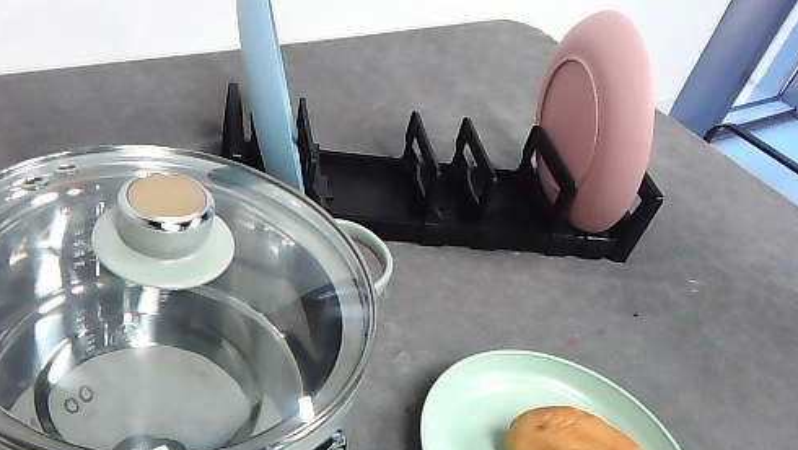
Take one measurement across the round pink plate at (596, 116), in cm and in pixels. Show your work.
Actual size ≈ 19.7 cm
Edges: (595, 13), (595, 232)
Apparent size = 232 − 13 = 219 px
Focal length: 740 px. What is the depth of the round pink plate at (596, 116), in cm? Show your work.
Depth = focal length × actual size / apparent size = 740 × 19.7 / 219 = 66.6 cm
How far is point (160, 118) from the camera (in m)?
0.777
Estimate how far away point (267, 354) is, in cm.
50.4
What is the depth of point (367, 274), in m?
0.440
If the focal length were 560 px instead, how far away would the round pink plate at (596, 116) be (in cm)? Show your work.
Depth = focal length × actual size / apparent size = 560 × 19.7 / 219 = 50.4 cm
